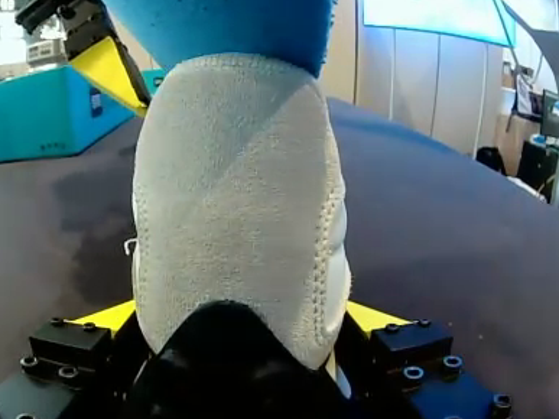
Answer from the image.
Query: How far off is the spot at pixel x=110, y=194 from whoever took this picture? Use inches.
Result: Roughly 10.9 in.
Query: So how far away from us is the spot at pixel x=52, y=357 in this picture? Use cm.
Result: Roughly 5.7 cm.
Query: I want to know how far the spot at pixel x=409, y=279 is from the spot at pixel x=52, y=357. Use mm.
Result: Roughly 191 mm.
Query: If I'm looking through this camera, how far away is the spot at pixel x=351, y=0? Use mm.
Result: Roughly 1778 mm.
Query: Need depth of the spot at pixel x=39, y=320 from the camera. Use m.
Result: Roughly 0.125 m.
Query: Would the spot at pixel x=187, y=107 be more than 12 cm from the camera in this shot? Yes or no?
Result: No.
